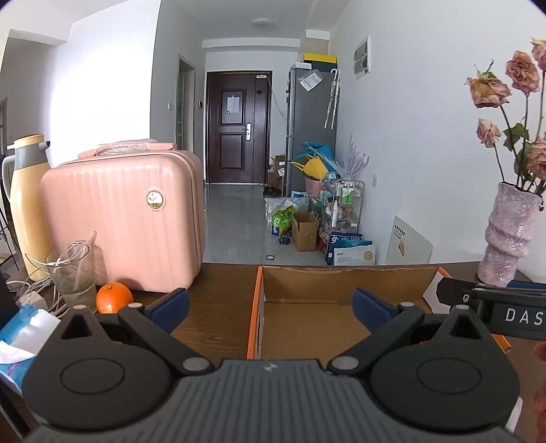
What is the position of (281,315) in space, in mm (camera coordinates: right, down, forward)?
(15, 137, 383)

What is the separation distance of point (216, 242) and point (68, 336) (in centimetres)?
239.5

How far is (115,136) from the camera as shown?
222.1cm

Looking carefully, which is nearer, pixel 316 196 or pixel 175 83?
pixel 316 196

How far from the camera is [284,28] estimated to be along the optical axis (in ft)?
9.77

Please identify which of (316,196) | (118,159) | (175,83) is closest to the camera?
(118,159)

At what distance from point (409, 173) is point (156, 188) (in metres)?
1.32

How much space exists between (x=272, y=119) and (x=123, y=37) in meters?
2.92

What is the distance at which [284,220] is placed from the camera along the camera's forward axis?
249.0cm

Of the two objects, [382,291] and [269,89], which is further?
[269,89]

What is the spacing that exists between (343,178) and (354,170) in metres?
0.14

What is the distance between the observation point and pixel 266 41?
3.43m

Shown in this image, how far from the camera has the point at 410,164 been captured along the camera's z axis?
1233 millimetres

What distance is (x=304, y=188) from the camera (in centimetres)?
287.7

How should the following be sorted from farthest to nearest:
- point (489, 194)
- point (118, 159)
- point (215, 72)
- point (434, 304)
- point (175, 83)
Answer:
point (215, 72) → point (175, 83) → point (489, 194) → point (434, 304) → point (118, 159)

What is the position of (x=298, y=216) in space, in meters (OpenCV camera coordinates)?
(0.251, -0.099, 2.419)

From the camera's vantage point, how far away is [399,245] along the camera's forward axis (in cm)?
132.9

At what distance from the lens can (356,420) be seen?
3.9 cm

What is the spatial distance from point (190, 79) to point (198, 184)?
3.81 meters

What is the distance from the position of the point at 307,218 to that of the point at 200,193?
78.58 inches

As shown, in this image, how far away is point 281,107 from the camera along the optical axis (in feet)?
13.63

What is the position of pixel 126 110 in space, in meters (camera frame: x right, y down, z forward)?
(-1.498, -1.206, 2.127)

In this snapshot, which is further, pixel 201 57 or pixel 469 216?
pixel 201 57
